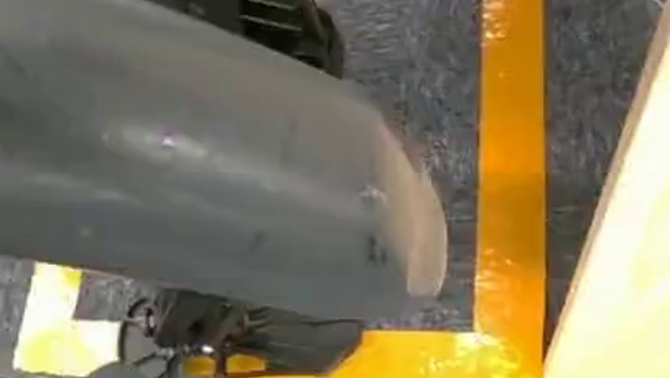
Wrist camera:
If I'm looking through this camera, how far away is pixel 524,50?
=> ~747 millimeters
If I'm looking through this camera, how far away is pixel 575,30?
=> ~747 millimeters
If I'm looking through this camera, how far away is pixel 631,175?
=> ~304 millimeters
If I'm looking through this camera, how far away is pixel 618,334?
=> ~472 millimeters
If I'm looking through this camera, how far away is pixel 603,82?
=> ~716 millimeters
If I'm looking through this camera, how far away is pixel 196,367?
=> ~632 millimeters
